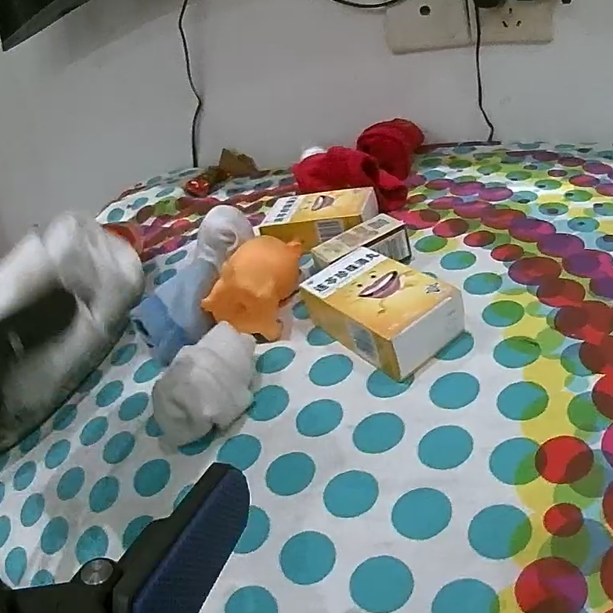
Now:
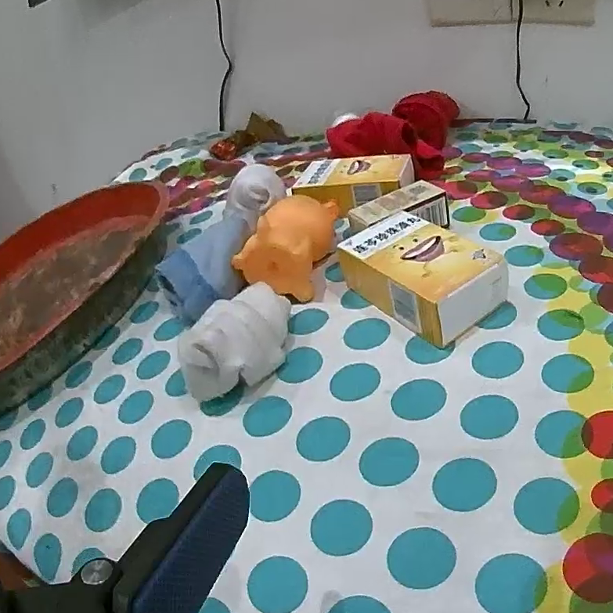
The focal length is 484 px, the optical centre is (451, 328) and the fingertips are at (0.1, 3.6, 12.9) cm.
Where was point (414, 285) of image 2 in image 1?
[370, 323]
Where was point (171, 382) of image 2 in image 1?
[149, 423]
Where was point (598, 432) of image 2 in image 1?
[551, 458]
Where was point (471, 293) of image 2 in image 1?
[425, 327]
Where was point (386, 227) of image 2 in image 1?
[346, 264]
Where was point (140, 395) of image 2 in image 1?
[122, 436]
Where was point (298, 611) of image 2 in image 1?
out of view
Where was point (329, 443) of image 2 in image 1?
[296, 478]
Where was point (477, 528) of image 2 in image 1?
[434, 554]
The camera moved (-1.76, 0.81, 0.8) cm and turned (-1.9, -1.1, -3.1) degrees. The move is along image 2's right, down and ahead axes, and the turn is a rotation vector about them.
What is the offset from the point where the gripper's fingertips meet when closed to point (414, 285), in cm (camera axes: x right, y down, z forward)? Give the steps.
In image 1: (370, 323)
Lens distortion: small
Corrected for the turn = (370, 323) rotated by (1.9, 1.1, 3.1) degrees = (380, 303)
Shift in x = 380 - 414 = -34 px
Pixels from centre = 380 - 451 = -71 px
Depth = (focal length × move right - pixels from centre × move ahead) / shift = (484 × (-1.76) - (-71) × 0.8) / (-34) = (-851.84 - (-56.8)) / (-34) = -795.04 / (-34) = 23.4 cm
Right of the camera = (x - centre x) × depth / focal length = (414 - 451) × 23.4 / 484 = -1.8 cm
Down from the camera = (y - centre y) × depth / focal length = (285 - 328) × 23.4 / 484 = -2.1 cm
Offset = (right, down, depth) - fingertips = (-1.8, -2.1, 23.4) - (0.1, 3.6, 12.9) = (-1.9, -5.7, 10.5) cm
Would closing now pinch that exact spot? no
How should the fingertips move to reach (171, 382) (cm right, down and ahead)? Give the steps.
In image 1: (149, 423)
Lens distortion: too large to triangulate
Estimated depth ≈ 23.7 cm
Right of the camera ≈ -15.7 cm
Down from the camera ≈ 3.0 cm
Offset = (right, down, depth) - fingertips = (-15.7, 3.0, 23.7) - (0.1, 3.6, 12.9) = (-15.8, -0.6, 10.8) cm
Would closing now pinch that exact spot? no
